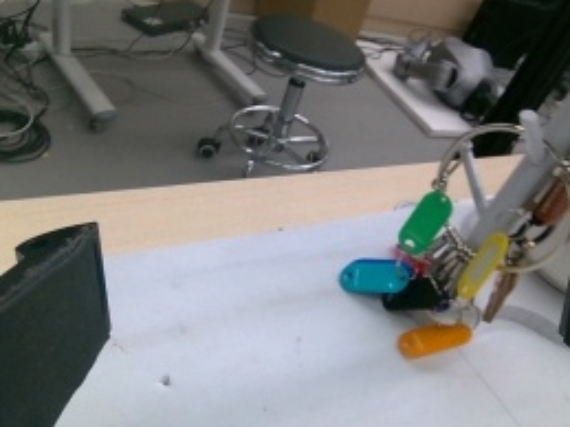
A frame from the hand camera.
Prompt: In terms of distance to the camera, which is greater: the surface at (527, 91) or the surface at (399, 287)? Return JSON.
Response: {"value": "surface at (527, 91)"}

Prompt: The surface at (436, 47) is how far from the camera in mm? Return JSON.
Response: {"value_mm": 2285}

Prompt: how far away is the surface at (232, 280) from the surface at (436, 47)
(in mm) Return JSON.
Response: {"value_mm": 2278}

Prompt: Quick one: depth of the surface at (410, 230) in mm? Return JSON.
Response: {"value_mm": 321}

Prompt: Distance from camera: which is greater, the surface at (359, 174) or the surface at (172, 73)? Return JSON.
Response: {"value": "surface at (172, 73)"}

